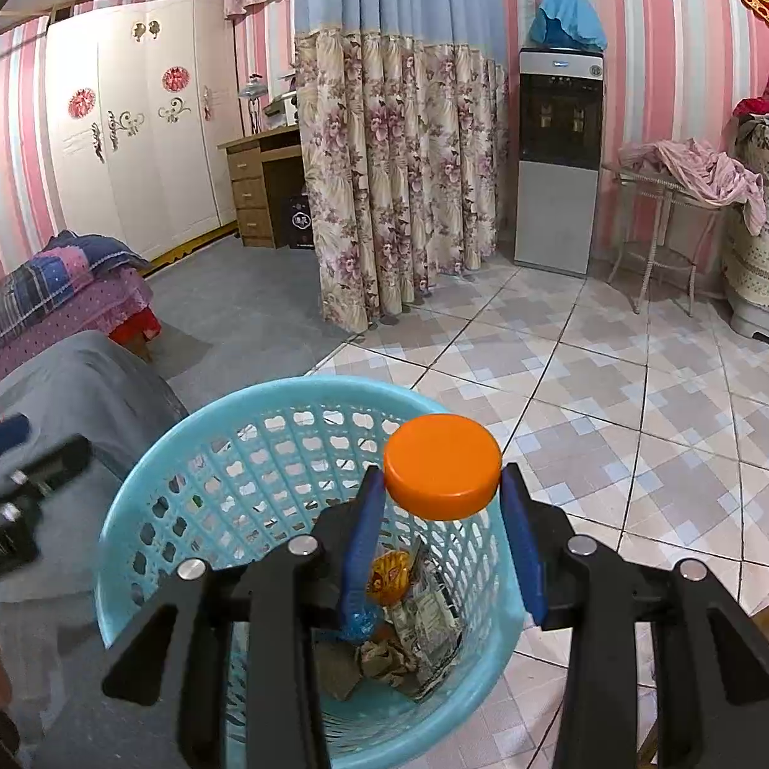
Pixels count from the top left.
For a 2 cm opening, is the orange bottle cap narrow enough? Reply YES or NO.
NO

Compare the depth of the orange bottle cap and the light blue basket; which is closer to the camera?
The orange bottle cap is the nearer one.

